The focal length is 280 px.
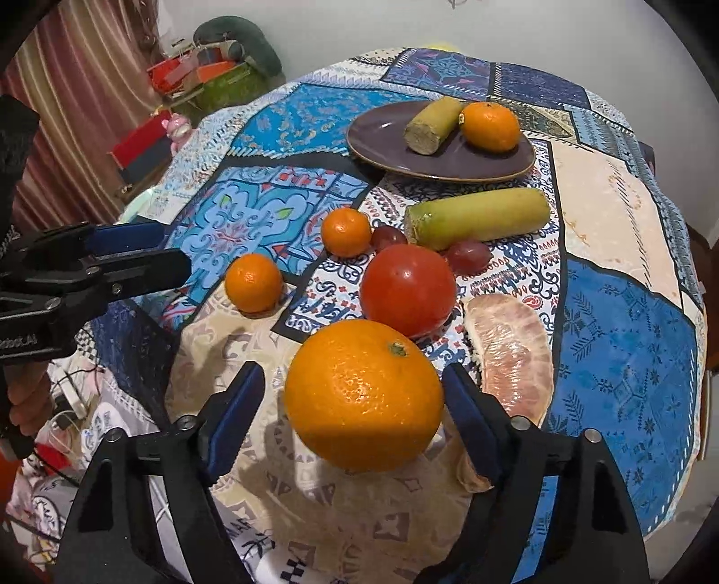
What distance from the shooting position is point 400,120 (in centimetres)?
27.5

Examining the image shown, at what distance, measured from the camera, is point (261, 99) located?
1.326ft

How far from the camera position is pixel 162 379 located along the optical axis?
0.540 feet

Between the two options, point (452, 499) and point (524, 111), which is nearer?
point (452, 499)

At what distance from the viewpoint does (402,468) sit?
115 mm

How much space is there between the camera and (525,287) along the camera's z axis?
6.23 inches

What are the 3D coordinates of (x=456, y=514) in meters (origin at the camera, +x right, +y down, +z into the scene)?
(0.051, 0.104, 0.097)

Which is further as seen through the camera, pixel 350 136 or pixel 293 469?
pixel 350 136

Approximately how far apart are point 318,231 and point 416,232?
0.253 ft

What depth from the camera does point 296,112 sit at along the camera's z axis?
32.5 cm

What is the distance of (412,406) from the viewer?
3.49 inches

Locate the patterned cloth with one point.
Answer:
(629, 360)

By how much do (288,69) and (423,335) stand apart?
173.3cm

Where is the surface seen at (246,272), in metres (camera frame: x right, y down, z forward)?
(-0.063, -0.016, 0.158)

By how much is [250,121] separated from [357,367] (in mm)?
388

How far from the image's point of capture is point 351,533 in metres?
0.099

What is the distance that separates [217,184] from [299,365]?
267 millimetres

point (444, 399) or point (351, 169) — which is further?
point (351, 169)
